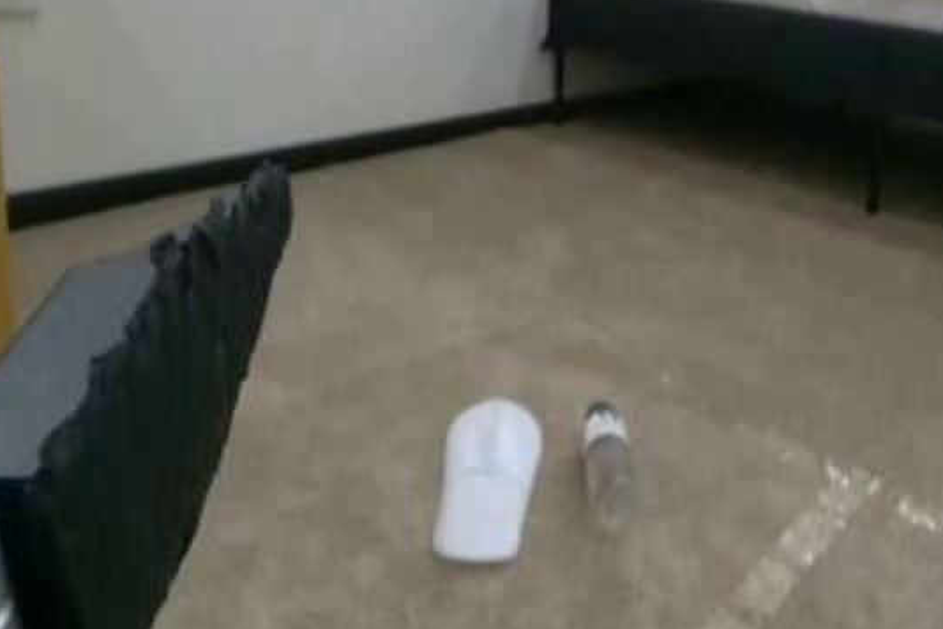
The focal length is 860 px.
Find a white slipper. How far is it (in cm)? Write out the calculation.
Location: (495, 442)
Endpoints: (443, 475), (532, 487)
Apparent span = sqrt((532 - 443)**2 + (487 - 475)**2) = 90 px
Actual span ~ 10.0 cm
Distance from the camera = focal length * actual span / apparent span = 860 * 10.0 / 90 = 95.6 cm
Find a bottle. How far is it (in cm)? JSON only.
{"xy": [606, 451], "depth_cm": 94.2}
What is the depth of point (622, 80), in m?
2.969
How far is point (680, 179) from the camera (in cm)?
216.6
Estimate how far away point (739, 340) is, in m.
1.357
